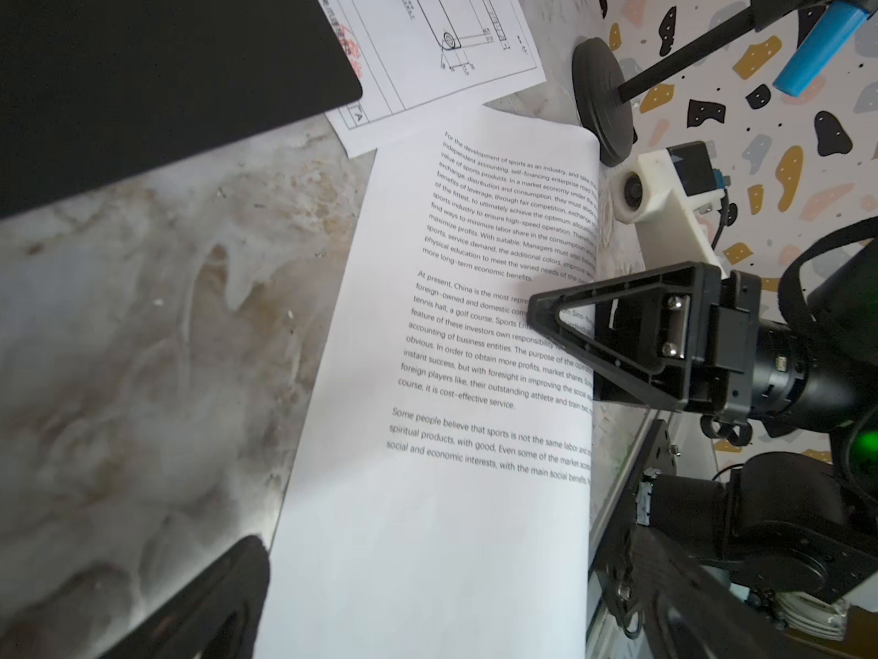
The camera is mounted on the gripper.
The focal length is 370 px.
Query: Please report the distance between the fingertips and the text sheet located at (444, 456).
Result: approx. 6.7 cm
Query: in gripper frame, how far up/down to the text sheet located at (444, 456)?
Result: 2.5 cm down
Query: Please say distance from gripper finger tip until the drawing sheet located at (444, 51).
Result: approx. 24.5 cm
